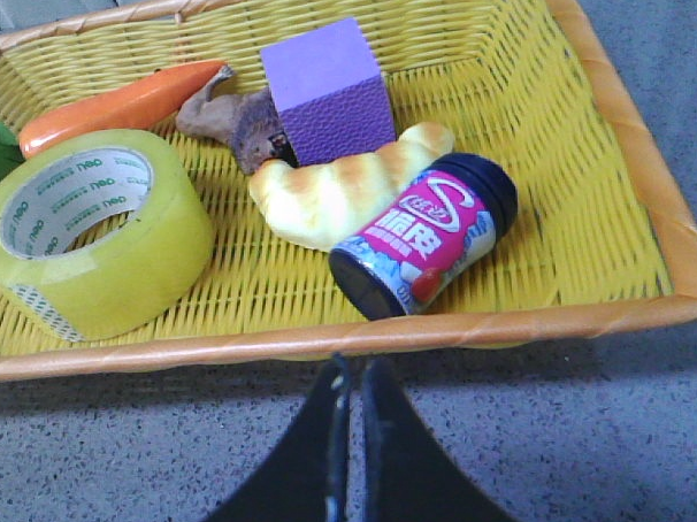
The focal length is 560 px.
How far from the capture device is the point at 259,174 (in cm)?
31.3

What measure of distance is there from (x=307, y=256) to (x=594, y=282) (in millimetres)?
145

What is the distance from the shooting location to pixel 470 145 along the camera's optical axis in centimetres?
32.9

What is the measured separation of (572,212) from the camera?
0.25m

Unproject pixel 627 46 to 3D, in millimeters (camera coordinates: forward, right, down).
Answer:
(378, 187, -144)

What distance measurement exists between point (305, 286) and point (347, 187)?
58mm

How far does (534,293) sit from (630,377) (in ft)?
0.17

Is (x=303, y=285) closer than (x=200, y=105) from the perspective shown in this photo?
Yes

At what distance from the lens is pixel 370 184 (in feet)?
0.89

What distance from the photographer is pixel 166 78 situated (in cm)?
37.4

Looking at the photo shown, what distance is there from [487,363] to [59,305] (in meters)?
0.20

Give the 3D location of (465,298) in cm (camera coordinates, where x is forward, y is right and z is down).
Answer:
(26.1, 5.4, 1.7)

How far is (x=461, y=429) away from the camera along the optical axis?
239 millimetres

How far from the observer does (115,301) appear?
0.892 ft

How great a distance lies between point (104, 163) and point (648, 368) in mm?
294

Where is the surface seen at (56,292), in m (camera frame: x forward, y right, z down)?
(0.257, -0.132, 0.014)

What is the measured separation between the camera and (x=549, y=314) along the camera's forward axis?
178 mm

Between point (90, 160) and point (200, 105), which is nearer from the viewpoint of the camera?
point (90, 160)

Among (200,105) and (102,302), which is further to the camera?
(200,105)

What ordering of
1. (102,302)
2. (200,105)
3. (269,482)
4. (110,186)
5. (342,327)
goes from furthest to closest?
1. (200,105)
2. (110,186)
3. (102,302)
4. (342,327)
5. (269,482)

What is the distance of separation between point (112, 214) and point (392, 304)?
20.9cm

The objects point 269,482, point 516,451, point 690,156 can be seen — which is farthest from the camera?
point 690,156

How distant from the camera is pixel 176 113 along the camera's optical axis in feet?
1.32
